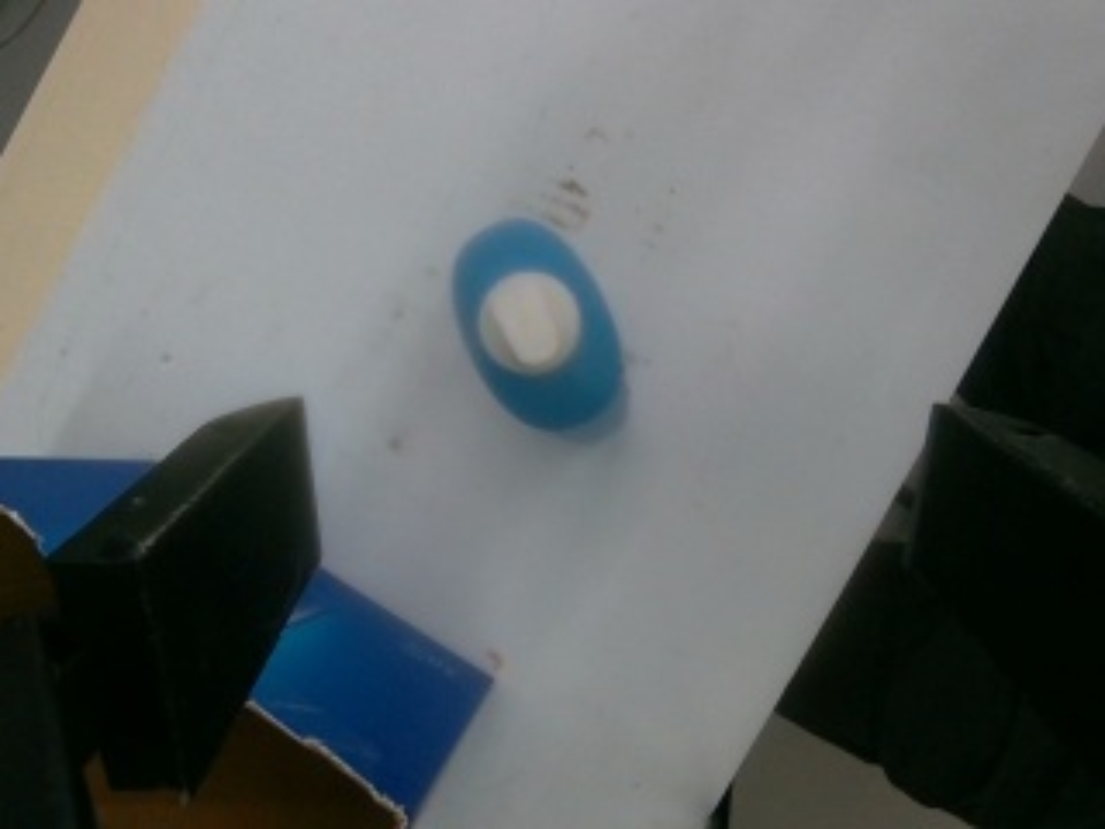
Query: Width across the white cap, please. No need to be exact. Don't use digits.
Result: three centimetres
